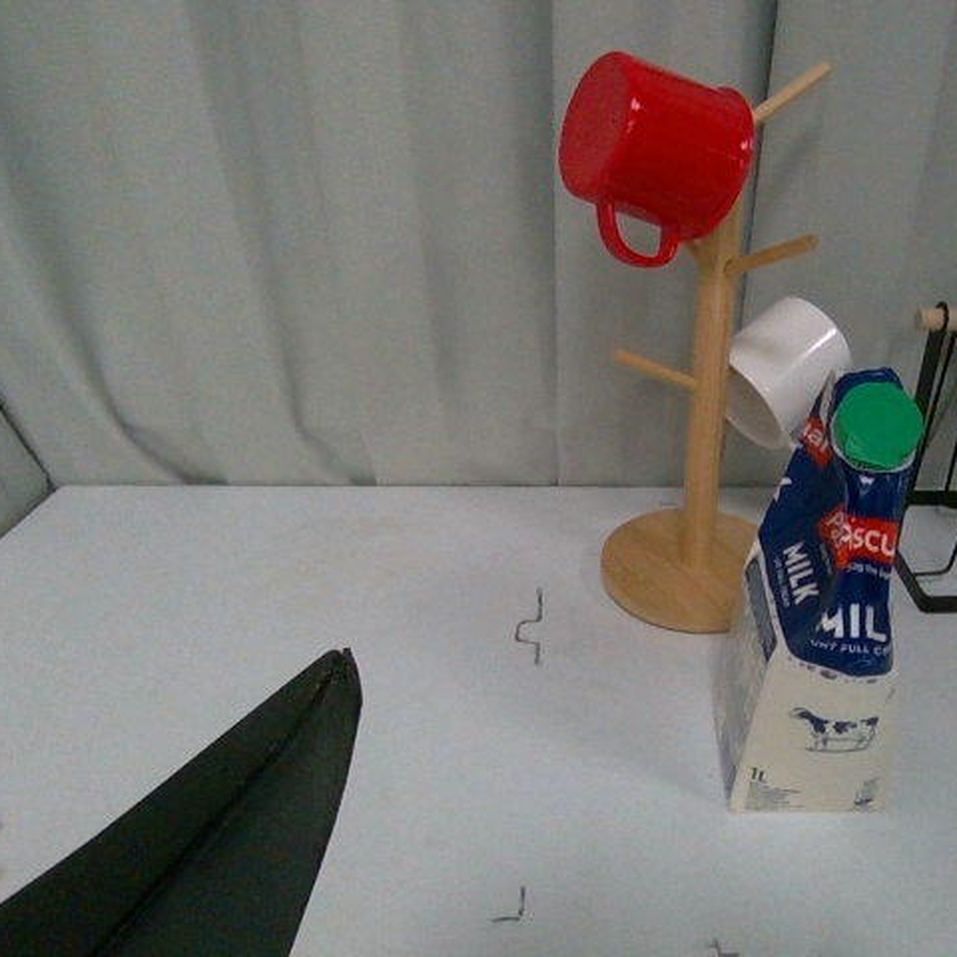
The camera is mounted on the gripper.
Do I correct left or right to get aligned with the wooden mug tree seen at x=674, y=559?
right
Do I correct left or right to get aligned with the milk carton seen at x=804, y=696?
right
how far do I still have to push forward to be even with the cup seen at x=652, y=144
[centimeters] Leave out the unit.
29.7
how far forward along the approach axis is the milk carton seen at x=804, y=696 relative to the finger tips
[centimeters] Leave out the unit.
15.7
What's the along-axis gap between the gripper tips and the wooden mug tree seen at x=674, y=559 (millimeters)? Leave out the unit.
358
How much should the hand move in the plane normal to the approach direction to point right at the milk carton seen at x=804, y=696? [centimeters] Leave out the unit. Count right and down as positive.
(7.4, 16.1)
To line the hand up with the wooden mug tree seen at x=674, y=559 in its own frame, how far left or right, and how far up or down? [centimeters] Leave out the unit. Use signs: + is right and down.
(4.3, 23.5)
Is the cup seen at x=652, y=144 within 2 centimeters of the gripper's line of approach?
Nope
